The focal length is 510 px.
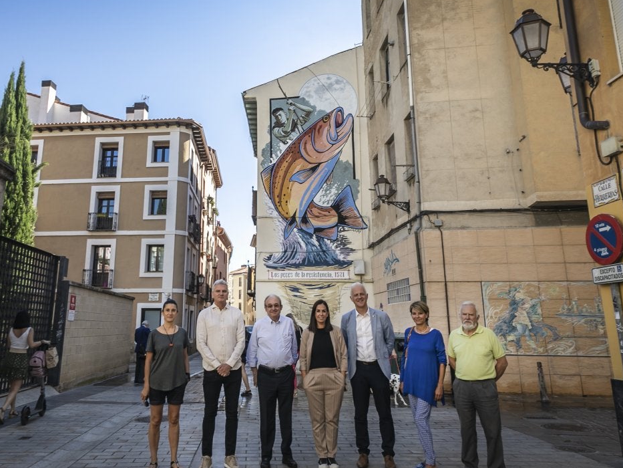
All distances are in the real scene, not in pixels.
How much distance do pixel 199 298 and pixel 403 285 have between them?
2540cm

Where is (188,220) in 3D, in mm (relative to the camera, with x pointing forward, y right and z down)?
(30654, -7632, -853)

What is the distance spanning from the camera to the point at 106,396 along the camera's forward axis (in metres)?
10.5

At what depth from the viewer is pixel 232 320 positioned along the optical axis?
222 inches

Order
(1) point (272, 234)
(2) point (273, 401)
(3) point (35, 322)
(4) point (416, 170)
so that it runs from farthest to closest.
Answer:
(1) point (272, 234), (4) point (416, 170), (3) point (35, 322), (2) point (273, 401)

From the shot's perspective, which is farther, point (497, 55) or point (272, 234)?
point (272, 234)

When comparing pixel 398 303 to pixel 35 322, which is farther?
pixel 398 303

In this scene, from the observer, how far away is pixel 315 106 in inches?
817

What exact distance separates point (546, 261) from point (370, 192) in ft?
25.6

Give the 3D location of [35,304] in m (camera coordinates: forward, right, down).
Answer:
(10.05, -5.72, 1.47)

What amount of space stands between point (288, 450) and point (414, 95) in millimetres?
10061

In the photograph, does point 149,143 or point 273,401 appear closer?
point 273,401

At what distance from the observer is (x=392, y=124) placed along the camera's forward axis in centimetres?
1532

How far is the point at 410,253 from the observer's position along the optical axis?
1316 centimetres

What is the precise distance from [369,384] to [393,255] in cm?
918

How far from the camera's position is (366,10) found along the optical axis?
19.2 meters

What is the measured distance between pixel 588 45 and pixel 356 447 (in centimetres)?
616

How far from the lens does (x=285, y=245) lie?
65.3 ft

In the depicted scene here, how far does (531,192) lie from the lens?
12.1 meters

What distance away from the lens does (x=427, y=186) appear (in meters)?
12.7

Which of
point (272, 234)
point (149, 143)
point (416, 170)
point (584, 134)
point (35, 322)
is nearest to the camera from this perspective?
point (584, 134)

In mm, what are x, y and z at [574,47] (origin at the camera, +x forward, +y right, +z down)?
(7291, 3621, -2592)

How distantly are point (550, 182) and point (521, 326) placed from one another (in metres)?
3.29
